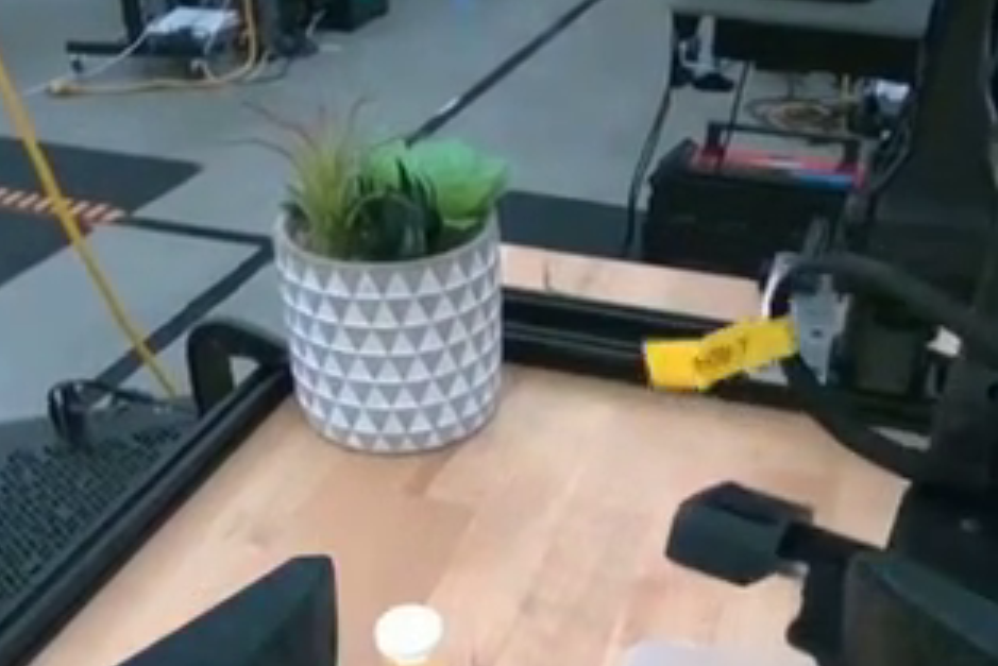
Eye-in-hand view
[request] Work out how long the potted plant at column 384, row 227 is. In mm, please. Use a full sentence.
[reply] The longest visible dimension of the potted plant at column 384, row 227 is 176 mm.
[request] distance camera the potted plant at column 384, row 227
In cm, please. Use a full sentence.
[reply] From the viewpoint of this photo, the potted plant at column 384, row 227 is 55.2 cm away.
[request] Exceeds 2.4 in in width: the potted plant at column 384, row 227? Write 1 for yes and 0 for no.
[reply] 1
